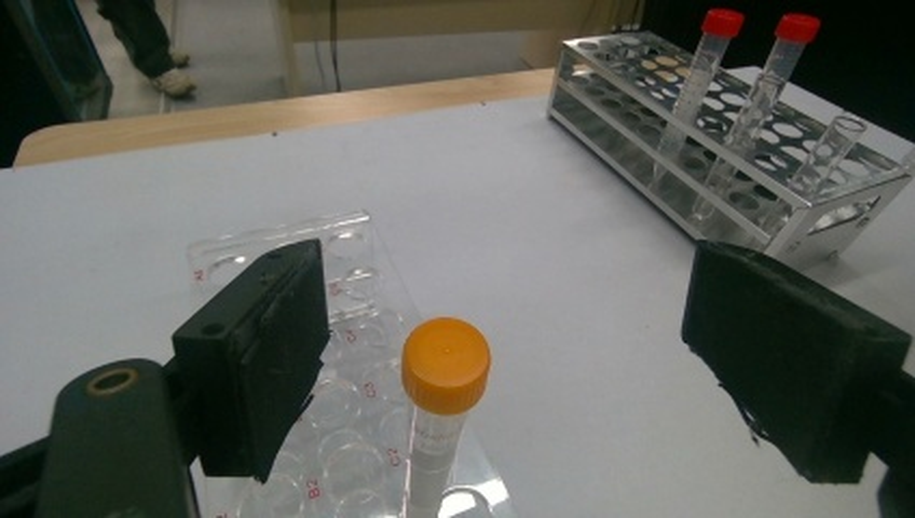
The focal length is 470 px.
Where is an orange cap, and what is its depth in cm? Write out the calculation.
Pixel: (445, 348)
Edges: (445, 318), (445, 413)
Apparent size = 413 − 318 = 95 px
Physical size ≈ 2.2 cm
Depth = focal length × physical size ÷ apparent size = 470 × 2.2 ÷ 95 = 10.9 cm
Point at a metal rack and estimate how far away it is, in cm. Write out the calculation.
Pixel: (620, 70)
Edges: (557, 75), (857, 232)
Apparent size = √((857 − 557)² + (232 − 75)²) = 339 px
Physical size ≈ 25.4 cm
Depth = focal length × physical size ÷ apparent size = 470 × 25.4 ÷ 339 = 35.2 cm
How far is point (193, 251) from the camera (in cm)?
19.3
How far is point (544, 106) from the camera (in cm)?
47.3
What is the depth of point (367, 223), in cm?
21.7
